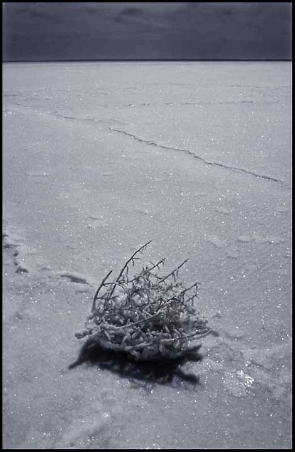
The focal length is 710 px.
As the crow flies, the dry bush at x=145, y=313 to the thin twig at x=126, y=265 is 0.2 metres.
As the crow flies, the point at x=61, y=260 to the point at x=246, y=215 is 0.8 metres.
As the crow flies, the point at x=260, y=191 to the point at x=141, y=202 is 0.5 metres.
The thin twig at x=126, y=265 is at a depth of 2.1 metres.
Out of the point at x=141, y=202 and the dry bush, the one further from the camera is the point at x=141, y=202.
By my estimate, the point at x=260, y=191 is 3.0 metres from the camera.
Relative to the camera, the point at x=246, y=215 sits at a depth of 2.8 metres.
